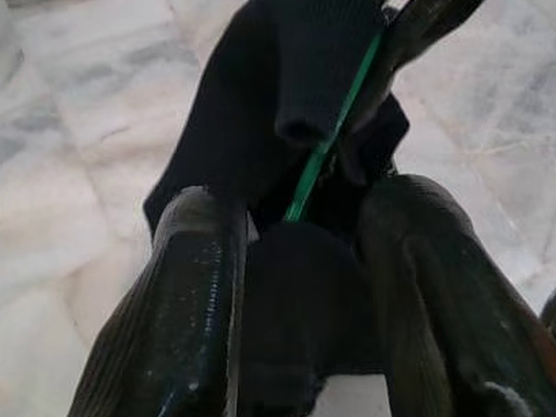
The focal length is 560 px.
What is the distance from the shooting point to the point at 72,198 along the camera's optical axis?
0.916m

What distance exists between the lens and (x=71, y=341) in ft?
2.735

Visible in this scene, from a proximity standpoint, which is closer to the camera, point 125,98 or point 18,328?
point 18,328

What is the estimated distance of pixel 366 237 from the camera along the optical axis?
0.091m

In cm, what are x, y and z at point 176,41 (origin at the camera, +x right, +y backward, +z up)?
(-19.7, -103.0, 32.2)

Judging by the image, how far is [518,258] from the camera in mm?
860

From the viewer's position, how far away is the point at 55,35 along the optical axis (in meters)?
1.034

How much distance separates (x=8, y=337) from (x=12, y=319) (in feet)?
0.088

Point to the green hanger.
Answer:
[336, 128]

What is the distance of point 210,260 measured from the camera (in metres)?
0.072

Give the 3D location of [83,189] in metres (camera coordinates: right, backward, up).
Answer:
(-0.332, -0.922, 0.032)

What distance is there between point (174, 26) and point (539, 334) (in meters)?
1.072

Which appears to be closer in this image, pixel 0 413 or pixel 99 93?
pixel 0 413

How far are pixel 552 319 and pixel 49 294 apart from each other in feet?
2.345

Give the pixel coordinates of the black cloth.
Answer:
[297, 296]

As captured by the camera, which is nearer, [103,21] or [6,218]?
[6,218]

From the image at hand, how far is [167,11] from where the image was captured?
105.6 cm

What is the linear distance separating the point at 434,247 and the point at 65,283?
87.8 cm

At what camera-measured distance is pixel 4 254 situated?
88.1 centimetres
